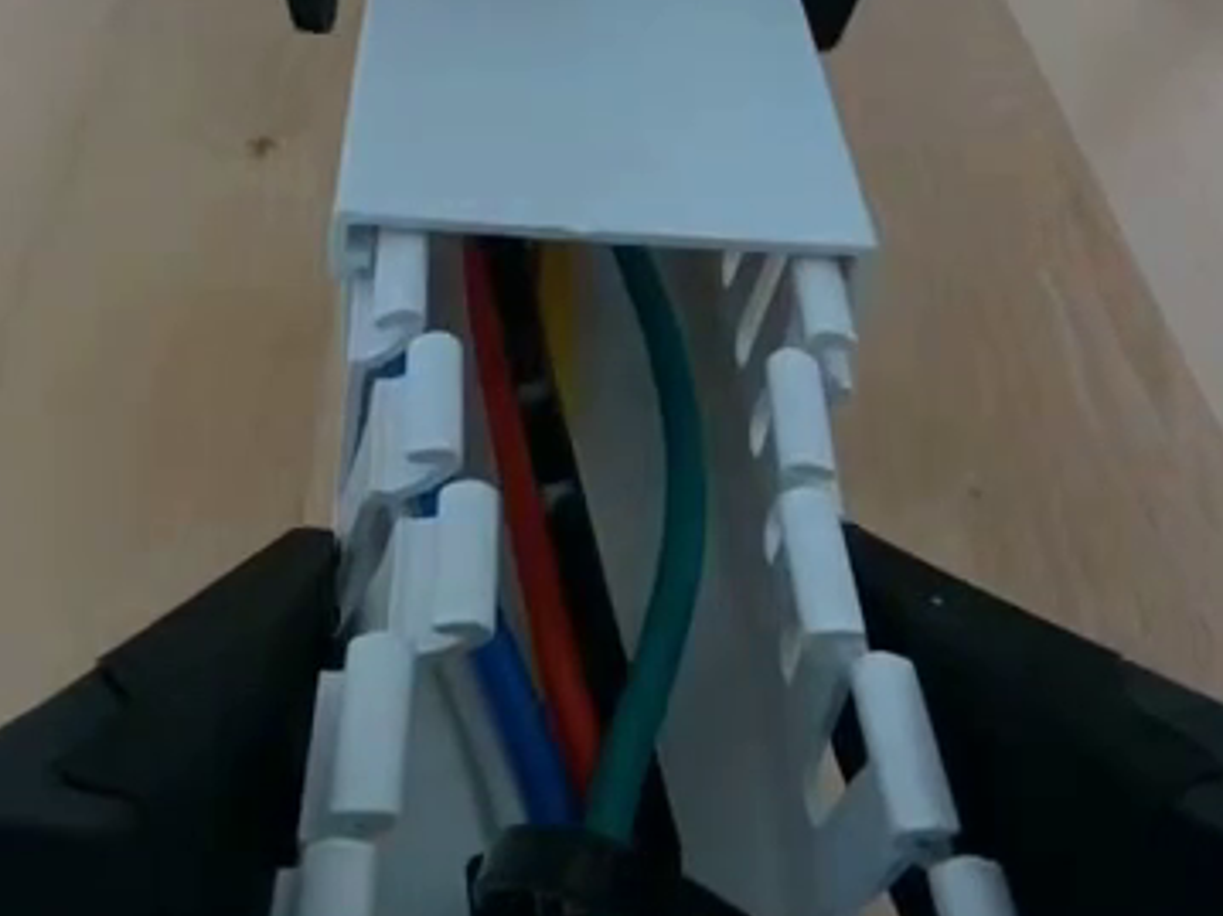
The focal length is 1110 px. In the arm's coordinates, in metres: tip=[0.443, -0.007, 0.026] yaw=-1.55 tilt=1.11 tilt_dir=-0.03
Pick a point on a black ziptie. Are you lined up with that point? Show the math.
Black ziptie: at (563, 890)
Where the gripper would land if lowered vertically: (586, 576)
Gap right in the picture: about -0.004 m
Gap up in the picture: about -0.030 m
Picture right, in the arm's axes = (cos(yaw), sin(yaw)) = (cos(-1.55), sin(-1.55)) = (0.021, -1.000)
Picture up, in the arm's axes = (-sin(yaw), cos(yaw)) = (1.000, 0.021)
Move = gap right * picture right + gap up * picture up = -0.004 * (0.021, -1.000) + (-0.030) * (1.000, 0.021) = (-0.030, 0.003) m
Target = tip + move = (0.443, -0.007) + (-0.030, 0.003) = (0.413, -0.004) m
Distance to move = sqrt((-0.030)^2 + 0.003^2) = 0.030 m
Lined up (within 0.02 m)? 0.030 >= 0.02, so no
